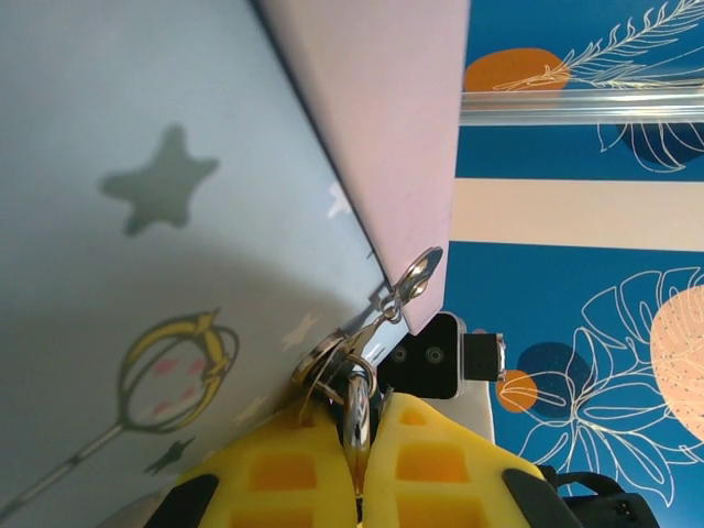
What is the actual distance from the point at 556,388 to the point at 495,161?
378 millimetres

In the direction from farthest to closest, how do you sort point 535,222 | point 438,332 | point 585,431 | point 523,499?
1. point 535,222
2. point 585,431
3. point 438,332
4. point 523,499

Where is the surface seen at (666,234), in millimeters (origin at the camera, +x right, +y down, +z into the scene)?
(482, -44, 658)

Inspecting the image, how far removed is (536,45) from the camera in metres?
0.609

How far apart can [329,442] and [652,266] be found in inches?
29.18

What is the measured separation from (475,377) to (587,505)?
0.094 metres

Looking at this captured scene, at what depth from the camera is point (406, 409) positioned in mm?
83

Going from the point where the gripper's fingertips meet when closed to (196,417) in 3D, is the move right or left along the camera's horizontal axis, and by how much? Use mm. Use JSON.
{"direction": "left", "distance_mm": 23}

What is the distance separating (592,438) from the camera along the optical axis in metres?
0.616

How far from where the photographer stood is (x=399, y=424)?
0.079 metres

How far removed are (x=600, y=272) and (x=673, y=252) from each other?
110mm

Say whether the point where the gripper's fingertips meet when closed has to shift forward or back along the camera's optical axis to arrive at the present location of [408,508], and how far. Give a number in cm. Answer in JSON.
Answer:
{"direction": "back", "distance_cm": 3.6}

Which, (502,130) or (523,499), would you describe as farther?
(502,130)

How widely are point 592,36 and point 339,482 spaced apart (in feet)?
2.303

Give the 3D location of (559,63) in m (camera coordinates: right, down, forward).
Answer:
(0.309, -0.299, 0.640)

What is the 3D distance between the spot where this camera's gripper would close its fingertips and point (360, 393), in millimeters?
19

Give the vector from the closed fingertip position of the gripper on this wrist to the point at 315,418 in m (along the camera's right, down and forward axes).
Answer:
(-0.009, -0.006, -0.012)

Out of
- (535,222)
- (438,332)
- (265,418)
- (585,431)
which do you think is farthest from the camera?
(535,222)

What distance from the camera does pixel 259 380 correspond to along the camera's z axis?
0.223 ft

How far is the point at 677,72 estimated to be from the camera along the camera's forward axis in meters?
0.635

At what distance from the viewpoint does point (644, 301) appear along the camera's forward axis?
644 millimetres

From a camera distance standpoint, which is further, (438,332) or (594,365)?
(594,365)

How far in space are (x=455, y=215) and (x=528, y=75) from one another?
0.795 ft

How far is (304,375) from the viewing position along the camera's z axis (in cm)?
8.0

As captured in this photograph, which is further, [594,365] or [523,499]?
[594,365]

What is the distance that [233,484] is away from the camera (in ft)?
0.198

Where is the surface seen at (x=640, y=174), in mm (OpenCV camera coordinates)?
(461, -142, 684)
